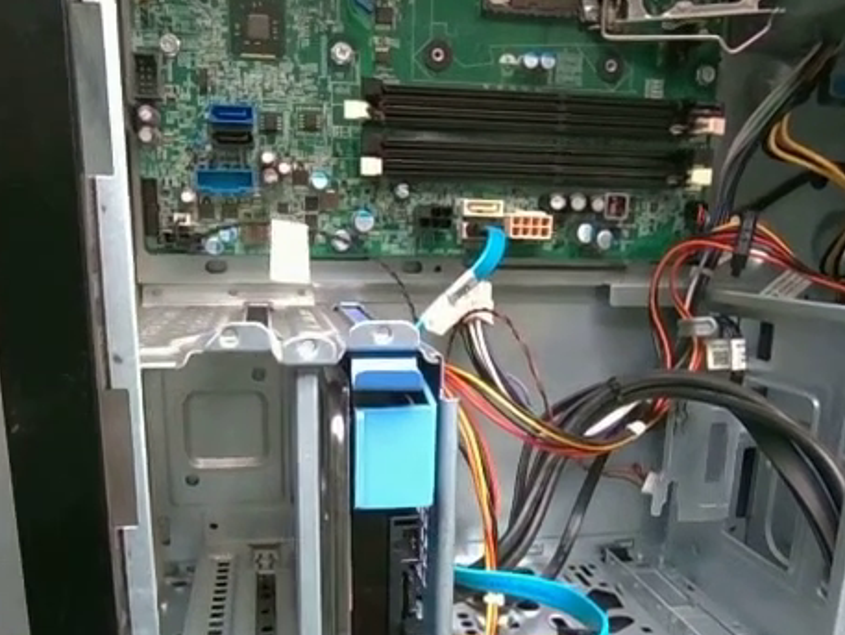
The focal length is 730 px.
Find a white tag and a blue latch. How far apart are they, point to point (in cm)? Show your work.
White tag: pixel (289, 236), depth ≈ 25.4 cm
Blue latch: pixel (396, 402), depth ≈ 18.3 cm
Difference across the image ≈ 6.9 cm
Depth difference = 25.4 − 18.3 = 7.1 cm
Distance = √(difference across the image² + depth difference²) = √(6.9² + 7.1²) = 9.9 cm
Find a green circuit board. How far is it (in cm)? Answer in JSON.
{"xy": [248, 32], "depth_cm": 28.2}
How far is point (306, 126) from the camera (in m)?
0.29
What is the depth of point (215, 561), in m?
0.33
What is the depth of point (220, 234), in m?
0.29
